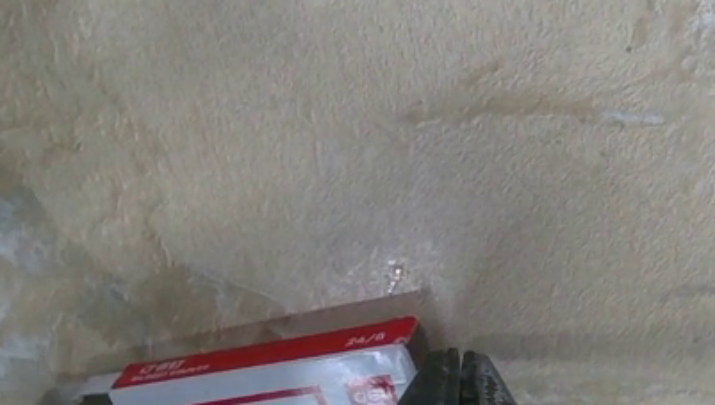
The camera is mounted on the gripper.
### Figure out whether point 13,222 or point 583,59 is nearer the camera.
point 583,59

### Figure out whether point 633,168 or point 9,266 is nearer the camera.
point 633,168

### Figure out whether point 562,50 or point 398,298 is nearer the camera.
point 562,50

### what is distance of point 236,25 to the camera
0.144 m

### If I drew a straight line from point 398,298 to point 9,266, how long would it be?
0.086 m

